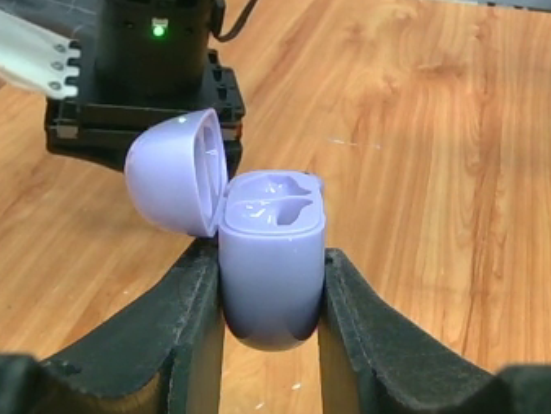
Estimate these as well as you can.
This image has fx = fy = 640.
Measure the straight-line distance from the spot at pixel (509, 253) to the open lavender charging case @ (274, 243). (Unit: meters) A rough figure will do. Use a full sentence.
Taking depth into account, the spot at pixel (509, 253) and the open lavender charging case @ (274, 243) are 0.32 m apart.
As seen in the photo, which lies farther from the camera: the spot at pixel (494, 222) or the open lavender charging case @ (274, 243)? Use a full sentence.
Between the spot at pixel (494, 222) and the open lavender charging case @ (274, 243), the greater distance from the camera belongs to the spot at pixel (494, 222).
At what distance from the camera does the spot at pixel (502, 12) appear (meters)? A rough figure will do. Use a full sentence.
From the viewpoint of this photo, the spot at pixel (502, 12) is 0.66 m away.
Which is closer: the spot at pixel (488, 184), the spot at pixel (250, 351)? Use a full sentence.
Of the spot at pixel (488, 184) and the spot at pixel (250, 351), nearest the camera position is the spot at pixel (250, 351).
So how far is the spot at pixel (250, 351) from the spot at pixel (502, 12) (meters)? A rough figure will do. Use a full sentence.
The estimated distance from the spot at pixel (502, 12) to the spot at pixel (250, 351) is 0.50 m.
Which sits in front relative to the camera, the spot at pixel (509, 253) or the spot at pixel (183, 310)? Use a full sentence.
Looking at the spot at pixel (509, 253) and the spot at pixel (183, 310), what sits nearer the lens is the spot at pixel (183, 310).
Please tell me the depth of the spot at pixel (145, 30) as seen from the camera. (Unit: meters) A rough figure will do. Use a full sentence.
Relative to the camera, the spot at pixel (145, 30) sits at a depth of 0.29 m.
